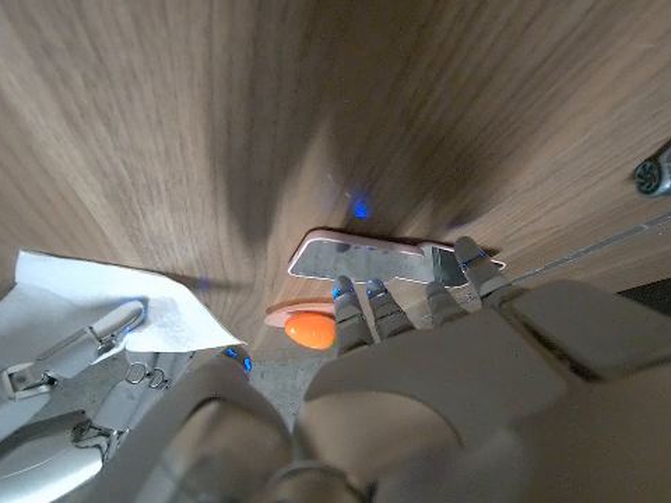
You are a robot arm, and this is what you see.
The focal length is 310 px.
Tell me the distance from the viewpoint to the surface at 267,81. [m] Just the number.
Answer:
0.099
Would you say the surface at 278,348 or the surface at 573,217 is farther from the camera?
Answer:
surface at 278,348
In this image, which is closer: the surface at 496,31 or the surface at 125,235?
Answer:
surface at 496,31
How far does the surface at 660,256 lie from the point of view of this shot? [m] Just the number.
Answer:
0.294
